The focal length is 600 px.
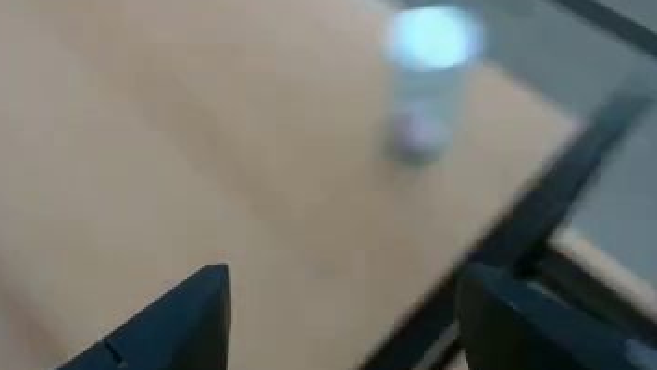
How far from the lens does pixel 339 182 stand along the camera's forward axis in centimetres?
40.1

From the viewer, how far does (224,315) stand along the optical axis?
0.094 m

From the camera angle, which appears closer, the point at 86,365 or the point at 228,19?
the point at 86,365

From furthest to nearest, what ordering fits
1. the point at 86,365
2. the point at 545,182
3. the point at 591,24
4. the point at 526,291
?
the point at 591,24
the point at 545,182
the point at 526,291
the point at 86,365

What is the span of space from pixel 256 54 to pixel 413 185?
159 millimetres

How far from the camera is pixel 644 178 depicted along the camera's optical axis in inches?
51.97

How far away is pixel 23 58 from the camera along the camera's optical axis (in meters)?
0.461

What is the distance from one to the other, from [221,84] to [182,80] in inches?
1.20

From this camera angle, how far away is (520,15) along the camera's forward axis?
1558 mm

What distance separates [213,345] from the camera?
88 millimetres

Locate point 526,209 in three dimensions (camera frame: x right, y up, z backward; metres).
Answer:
(0.119, -0.015, -0.365)

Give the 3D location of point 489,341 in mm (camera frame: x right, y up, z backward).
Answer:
(26, -26, -99)

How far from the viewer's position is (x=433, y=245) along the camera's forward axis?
37.8 cm

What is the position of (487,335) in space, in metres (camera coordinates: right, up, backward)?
(0.026, -0.025, -0.100)

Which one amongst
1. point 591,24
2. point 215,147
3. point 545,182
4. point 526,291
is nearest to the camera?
point 526,291

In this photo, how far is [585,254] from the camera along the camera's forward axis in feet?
1.181

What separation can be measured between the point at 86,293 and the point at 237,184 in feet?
0.389

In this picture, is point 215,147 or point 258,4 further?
point 258,4

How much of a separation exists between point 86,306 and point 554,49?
140.2cm

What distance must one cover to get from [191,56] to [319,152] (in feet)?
0.438

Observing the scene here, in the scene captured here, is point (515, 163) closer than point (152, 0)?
Yes

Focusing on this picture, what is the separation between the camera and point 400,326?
353mm

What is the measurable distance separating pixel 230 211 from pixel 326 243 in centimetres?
6.7
